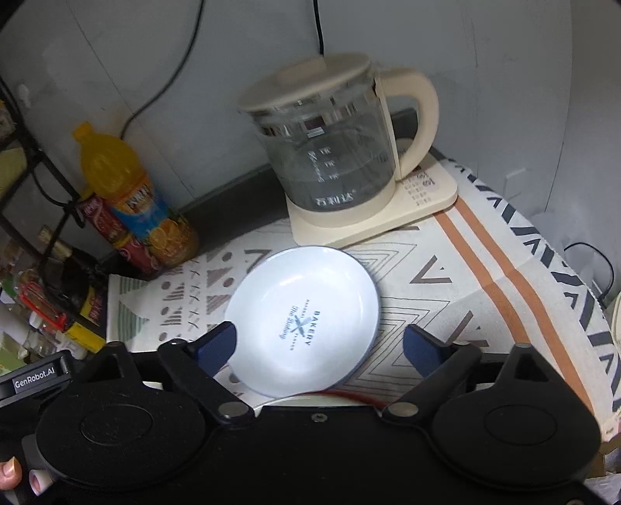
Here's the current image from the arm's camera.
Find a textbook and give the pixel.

Not in the image

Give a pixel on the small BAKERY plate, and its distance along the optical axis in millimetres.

(307, 322), 309 millimetres

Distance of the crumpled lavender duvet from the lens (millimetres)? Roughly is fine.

Not in the image

